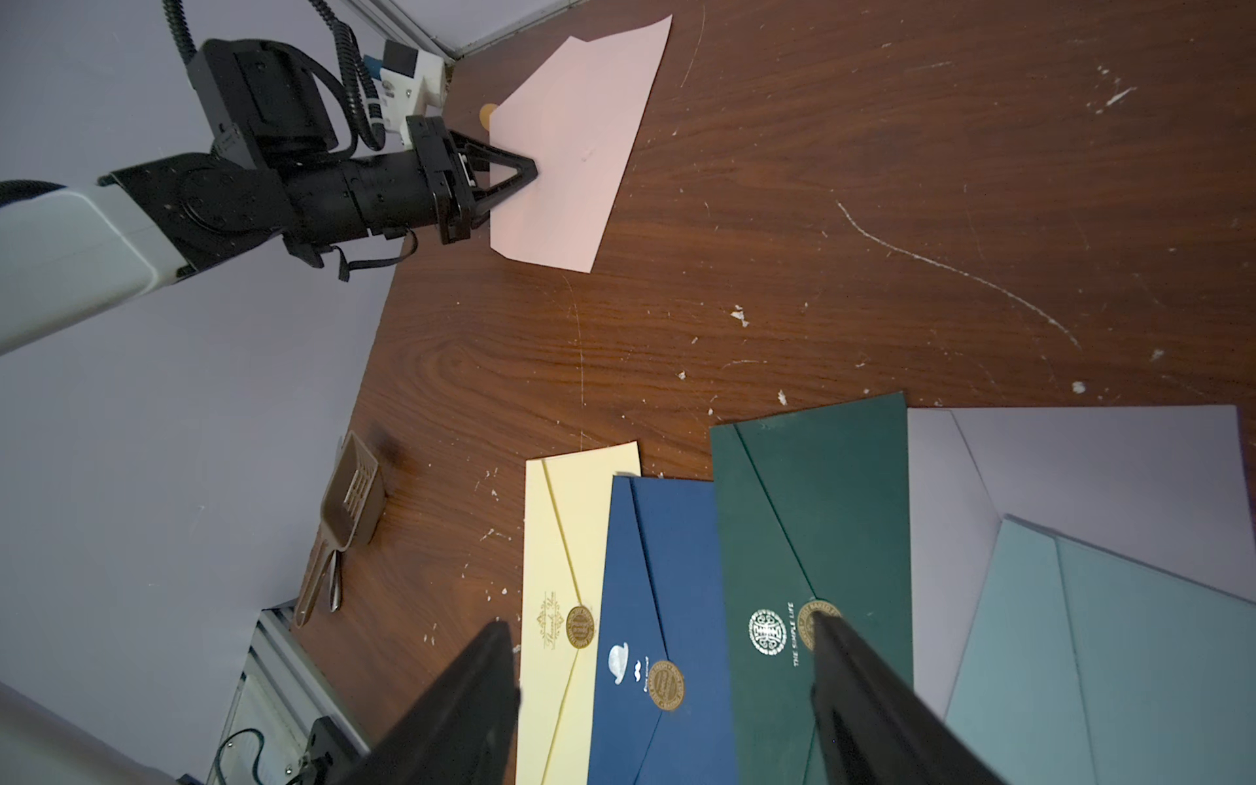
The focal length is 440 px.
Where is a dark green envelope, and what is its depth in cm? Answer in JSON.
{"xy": [808, 470], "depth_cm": 25.8}
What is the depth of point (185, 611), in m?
0.50
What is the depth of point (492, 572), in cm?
36.8
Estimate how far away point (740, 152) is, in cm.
34.3
